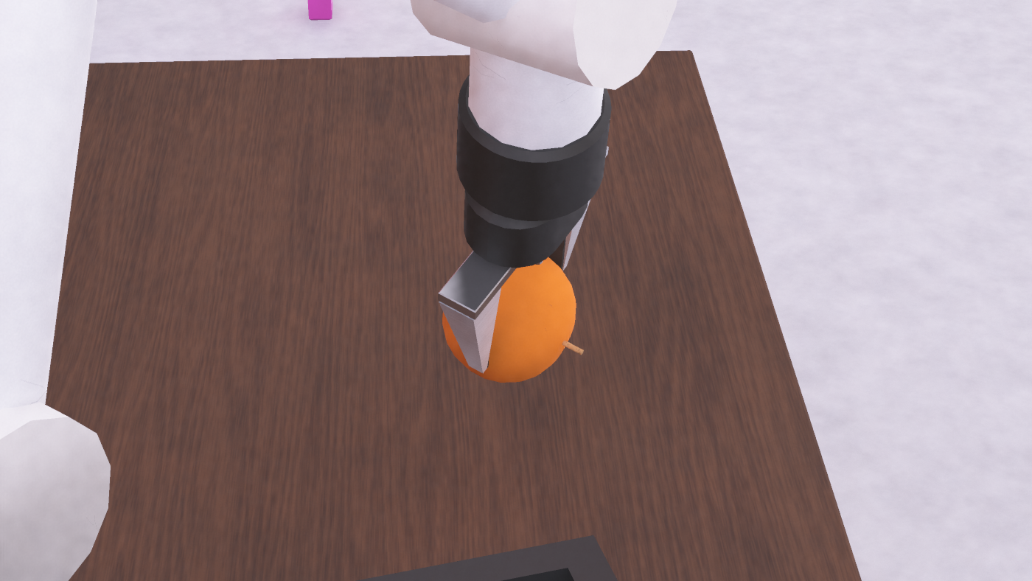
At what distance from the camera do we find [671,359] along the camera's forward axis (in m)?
1.027

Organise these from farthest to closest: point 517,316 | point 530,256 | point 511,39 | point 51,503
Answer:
1. point 517,316
2. point 530,256
3. point 511,39
4. point 51,503

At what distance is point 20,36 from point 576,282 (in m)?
0.577

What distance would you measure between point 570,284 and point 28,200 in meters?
0.353

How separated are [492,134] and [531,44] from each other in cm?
7.4

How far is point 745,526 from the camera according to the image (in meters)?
0.904

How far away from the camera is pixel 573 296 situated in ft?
2.874

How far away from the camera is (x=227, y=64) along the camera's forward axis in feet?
4.429

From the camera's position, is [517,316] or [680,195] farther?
[680,195]

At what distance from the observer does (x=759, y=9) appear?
331.0 cm

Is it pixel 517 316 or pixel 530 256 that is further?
pixel 517 316

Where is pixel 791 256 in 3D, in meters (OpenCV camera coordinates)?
(0.378, -0.046, 2.583)

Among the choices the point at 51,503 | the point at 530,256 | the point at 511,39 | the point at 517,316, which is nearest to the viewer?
the point at 51,503

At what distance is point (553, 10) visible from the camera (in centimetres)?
66.6

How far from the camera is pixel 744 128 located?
9.561 ft

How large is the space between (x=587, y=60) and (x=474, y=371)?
23.8 centimetres

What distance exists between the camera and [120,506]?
3.008ft

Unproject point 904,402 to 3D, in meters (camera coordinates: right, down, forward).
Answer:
(0.472, 0.136, 2.288)

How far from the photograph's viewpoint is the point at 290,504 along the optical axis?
0.918 metres

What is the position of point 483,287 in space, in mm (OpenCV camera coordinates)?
(-14, -1, 797)

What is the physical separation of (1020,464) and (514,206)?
1.546 meters

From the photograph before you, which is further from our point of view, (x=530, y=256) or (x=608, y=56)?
(x=530, y=256)

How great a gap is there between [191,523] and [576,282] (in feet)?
0.961
